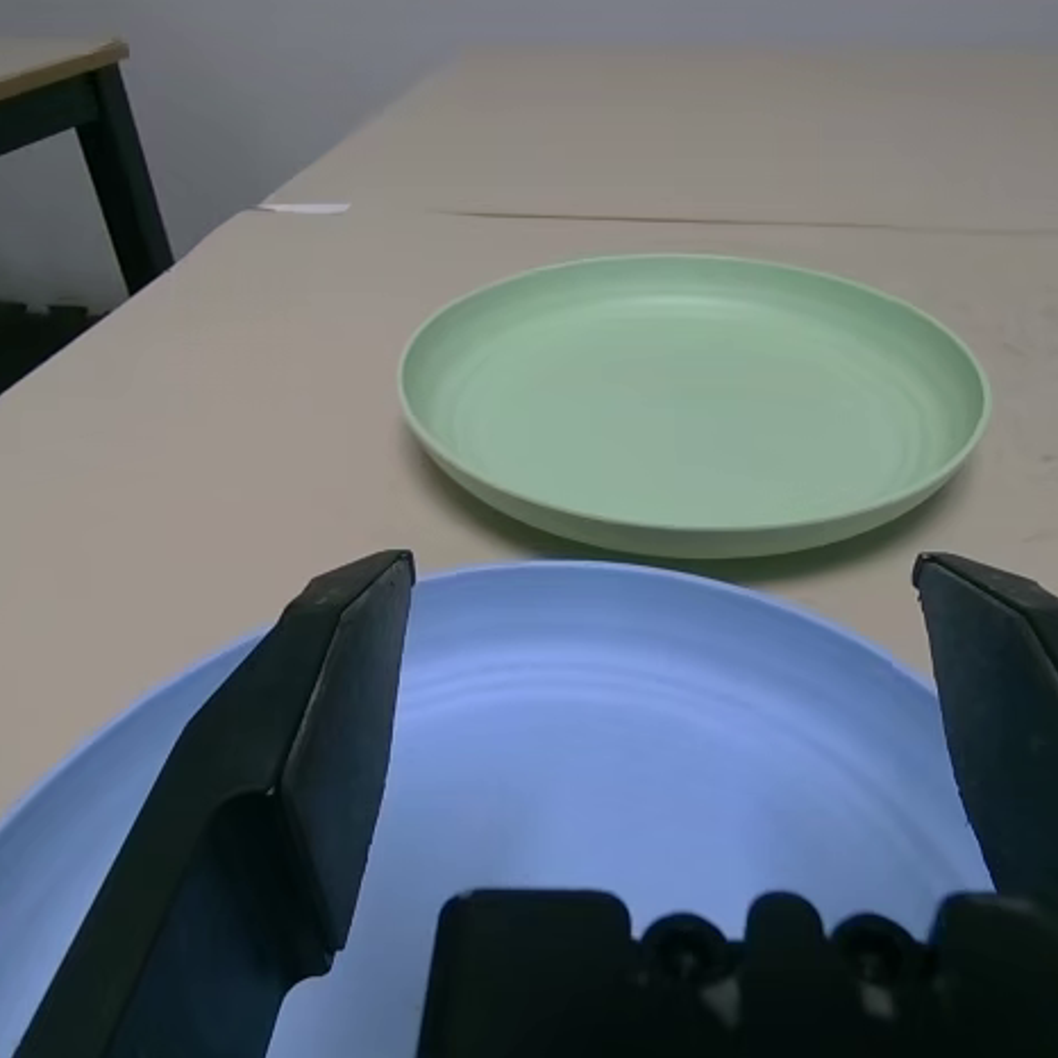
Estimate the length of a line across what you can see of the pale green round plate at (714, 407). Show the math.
Physical span ~ 18.3 cm
Edges: (401, 393), (984, 420)
Span in the image = sqrt((984 - 401)**2 + (420 - 393)**2) = 584 px
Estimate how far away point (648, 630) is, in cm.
20.8
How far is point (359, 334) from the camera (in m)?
0.379
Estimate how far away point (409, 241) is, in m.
0.475
